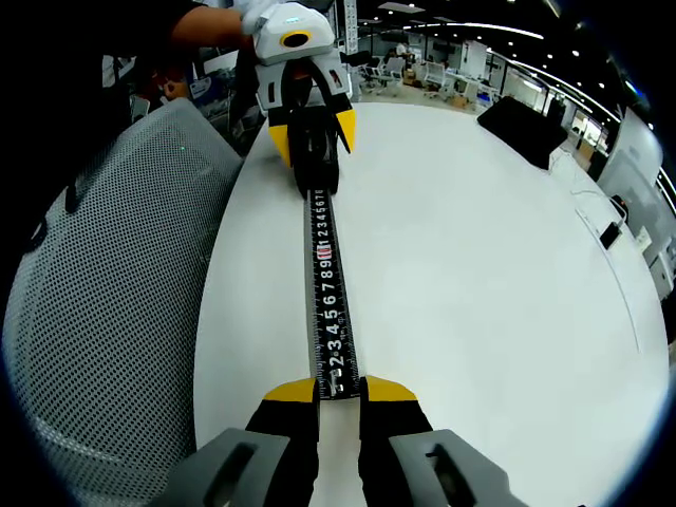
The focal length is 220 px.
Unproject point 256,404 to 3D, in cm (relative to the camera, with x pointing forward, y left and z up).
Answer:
(11.3, 5.2, -8.5)

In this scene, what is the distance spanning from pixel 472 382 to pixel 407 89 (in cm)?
387.2

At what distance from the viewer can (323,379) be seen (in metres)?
0.11

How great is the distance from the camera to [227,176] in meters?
0.27

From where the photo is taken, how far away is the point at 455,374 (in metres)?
0.12

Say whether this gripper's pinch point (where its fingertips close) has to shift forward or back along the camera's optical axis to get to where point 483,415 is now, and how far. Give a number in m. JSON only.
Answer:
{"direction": "back", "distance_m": 0.025}

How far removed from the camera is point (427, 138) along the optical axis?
1.039 ft

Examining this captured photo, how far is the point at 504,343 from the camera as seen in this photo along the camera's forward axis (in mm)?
128

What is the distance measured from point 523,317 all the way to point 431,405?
11.0cm

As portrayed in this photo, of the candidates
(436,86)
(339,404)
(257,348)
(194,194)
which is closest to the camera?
(339,404)

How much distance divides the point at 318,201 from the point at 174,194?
0.516 ft

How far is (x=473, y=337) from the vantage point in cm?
13.4

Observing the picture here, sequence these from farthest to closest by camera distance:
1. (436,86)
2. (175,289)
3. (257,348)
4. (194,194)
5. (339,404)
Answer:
(436,86) > (194,194) > (175,289) > (257,348) > (339,404)

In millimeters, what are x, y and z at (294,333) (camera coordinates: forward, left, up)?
(141, 31, -44)

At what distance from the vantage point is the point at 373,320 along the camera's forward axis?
5.72 inches

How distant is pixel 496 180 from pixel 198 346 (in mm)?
402

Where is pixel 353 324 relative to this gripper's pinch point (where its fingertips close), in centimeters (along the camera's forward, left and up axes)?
(1.9, -0.4, 2.3)

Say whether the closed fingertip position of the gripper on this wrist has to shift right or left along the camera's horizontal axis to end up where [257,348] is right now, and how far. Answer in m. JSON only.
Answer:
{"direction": "left", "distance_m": 0.059}

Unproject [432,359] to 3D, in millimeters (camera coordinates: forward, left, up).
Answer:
(128, -60, -60)

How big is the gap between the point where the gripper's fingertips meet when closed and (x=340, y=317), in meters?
0.03

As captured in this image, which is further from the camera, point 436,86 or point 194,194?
point 436,86

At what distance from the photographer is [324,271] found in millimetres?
159

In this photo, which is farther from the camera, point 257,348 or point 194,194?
point 194,194

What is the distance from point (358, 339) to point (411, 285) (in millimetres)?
57

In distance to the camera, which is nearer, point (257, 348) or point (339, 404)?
point (339, 404)

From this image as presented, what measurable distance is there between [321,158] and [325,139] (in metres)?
0.02

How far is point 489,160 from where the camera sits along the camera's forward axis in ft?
0.96
